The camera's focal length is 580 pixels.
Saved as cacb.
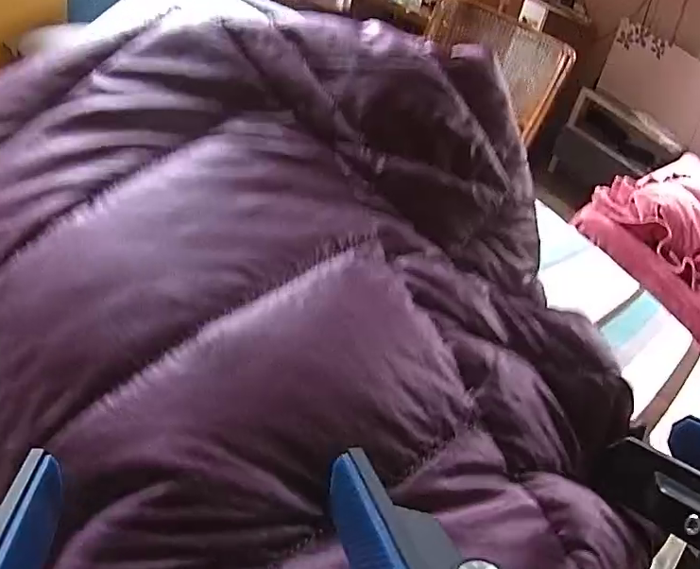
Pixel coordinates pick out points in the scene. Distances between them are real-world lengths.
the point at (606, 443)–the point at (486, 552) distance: 0.071 metres.
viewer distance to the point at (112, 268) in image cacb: 0.153 metres.
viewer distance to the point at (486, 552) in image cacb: 0.133 metres.
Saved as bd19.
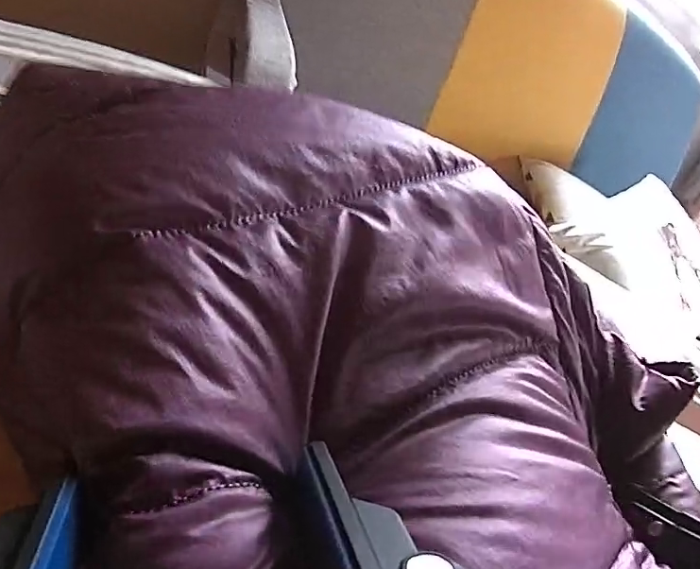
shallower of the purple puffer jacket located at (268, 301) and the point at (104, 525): The point at (104, 525).
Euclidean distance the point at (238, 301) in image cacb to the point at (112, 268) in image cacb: 0.037 metres.
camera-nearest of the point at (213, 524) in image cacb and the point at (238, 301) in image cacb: The point at (213, 524) in image cacb.
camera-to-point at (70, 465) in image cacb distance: 0.123 metres.
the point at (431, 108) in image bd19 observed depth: 1.132 metres.
